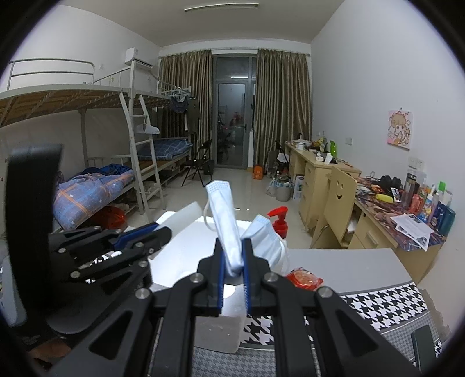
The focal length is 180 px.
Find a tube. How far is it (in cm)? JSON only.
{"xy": [189, 215], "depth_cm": 20.4}
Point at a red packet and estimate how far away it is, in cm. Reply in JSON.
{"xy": [304, 280], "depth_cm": 33.5}
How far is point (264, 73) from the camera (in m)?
2.932
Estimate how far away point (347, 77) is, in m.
1.520
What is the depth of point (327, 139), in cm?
242.7
